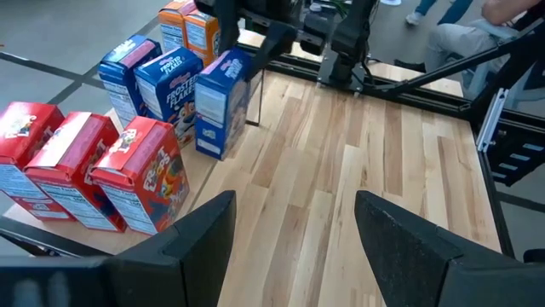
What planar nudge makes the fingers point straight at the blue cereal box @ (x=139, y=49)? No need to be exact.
left by 18cm, then up by 6cm
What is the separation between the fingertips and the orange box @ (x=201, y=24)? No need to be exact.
38cm
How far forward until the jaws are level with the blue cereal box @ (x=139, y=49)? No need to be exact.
26cm
